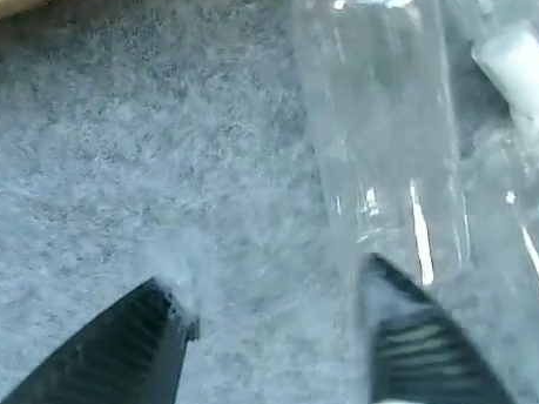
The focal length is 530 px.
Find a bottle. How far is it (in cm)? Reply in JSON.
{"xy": [370, 38], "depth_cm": 17.1}
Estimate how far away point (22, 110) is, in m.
0.18
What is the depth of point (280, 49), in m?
0.17
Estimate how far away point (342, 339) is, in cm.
20.5
